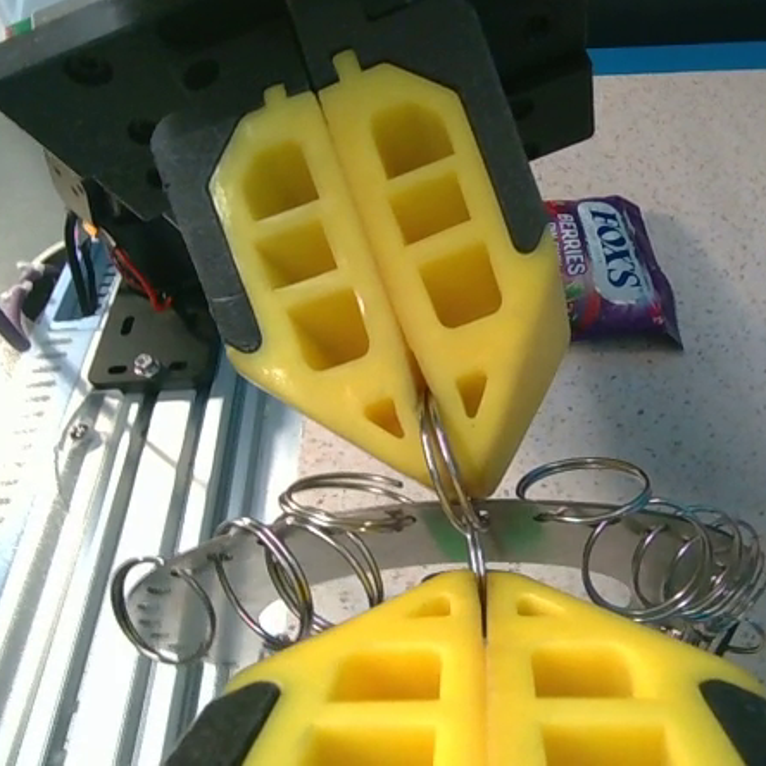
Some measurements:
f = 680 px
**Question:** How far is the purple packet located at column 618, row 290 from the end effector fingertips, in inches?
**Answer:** Approx. 13.1in.

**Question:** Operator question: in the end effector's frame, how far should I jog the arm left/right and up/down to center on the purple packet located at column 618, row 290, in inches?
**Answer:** 3.2in to the right; 2.8in down.

